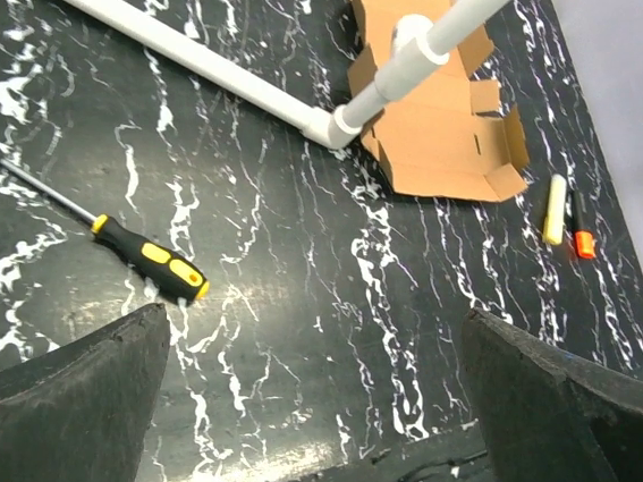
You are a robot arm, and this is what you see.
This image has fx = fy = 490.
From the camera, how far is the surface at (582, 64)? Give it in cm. About 88.5 cm.
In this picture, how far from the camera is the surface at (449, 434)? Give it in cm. Depth: 51.5 cm.
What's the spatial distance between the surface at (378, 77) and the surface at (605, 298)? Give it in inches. The distance is about 19.9 in.
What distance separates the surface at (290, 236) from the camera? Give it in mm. Looks like 493 mm.
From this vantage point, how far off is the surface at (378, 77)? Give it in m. It's 0.441 m away.
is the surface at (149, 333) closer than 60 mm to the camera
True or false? False.
